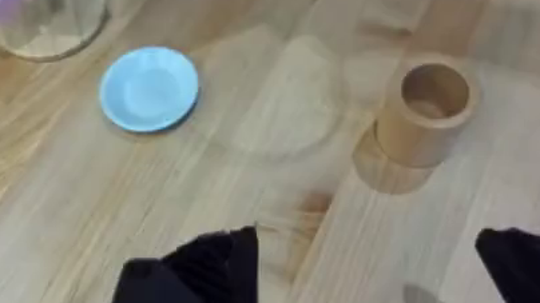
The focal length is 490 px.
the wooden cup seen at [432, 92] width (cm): 5.3
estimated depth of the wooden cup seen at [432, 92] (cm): 35.4
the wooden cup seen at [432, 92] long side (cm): 7.7
